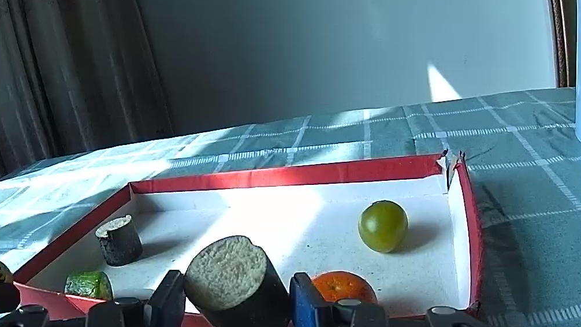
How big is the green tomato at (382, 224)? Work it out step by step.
Real size ≈ 3.4 cm
Edge pixels: (371, 248), (394, 203)
Size in pixels = √((394 − 371)² + (248 − 203)²) = 51 px
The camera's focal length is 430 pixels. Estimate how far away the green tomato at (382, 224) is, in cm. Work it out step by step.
Depth = focal length × real size / size in pixels = 430 × 3.4 / 51 = 28.7 cm
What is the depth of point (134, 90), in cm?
141.0
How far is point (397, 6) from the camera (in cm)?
97.3
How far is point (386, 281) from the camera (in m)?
0.25
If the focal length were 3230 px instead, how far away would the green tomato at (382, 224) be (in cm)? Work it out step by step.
Depth = focal length × real size / size in pixels = 3230 × 3.4 / 51 = 215.3 cm
